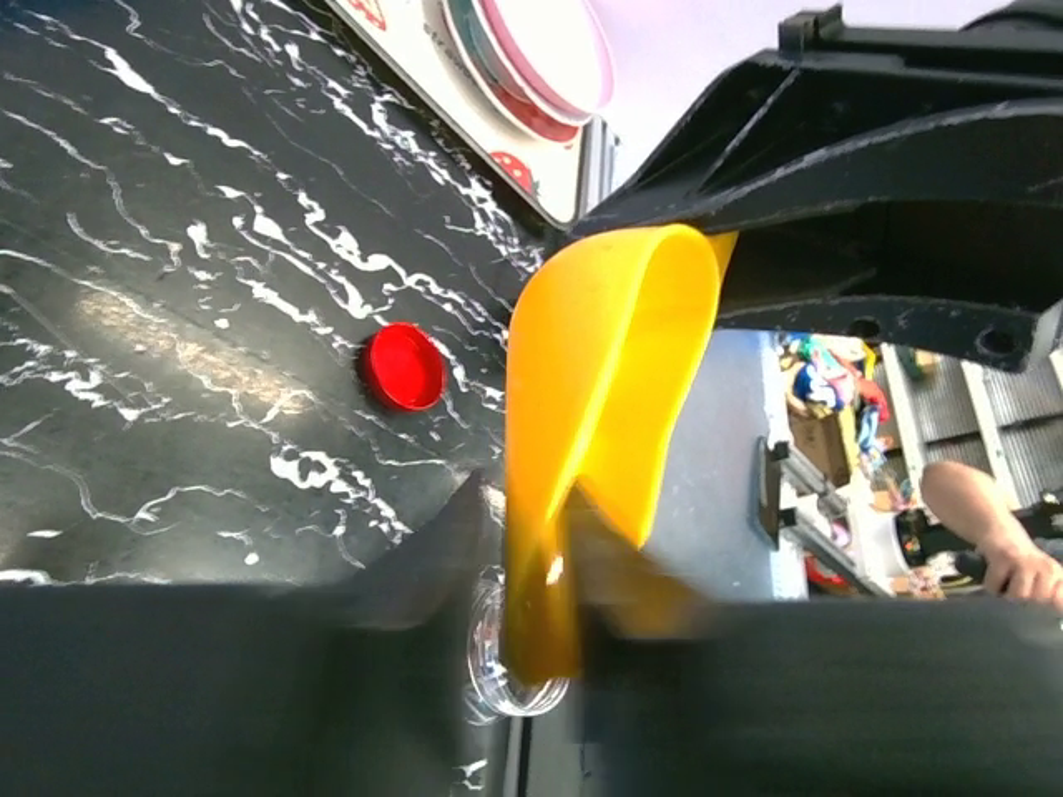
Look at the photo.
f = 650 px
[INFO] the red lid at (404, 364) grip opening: 6.5 centimetres.
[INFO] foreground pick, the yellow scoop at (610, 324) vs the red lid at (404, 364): The yellow scoop.
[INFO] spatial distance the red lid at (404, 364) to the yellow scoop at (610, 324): 35.8 centimetres.
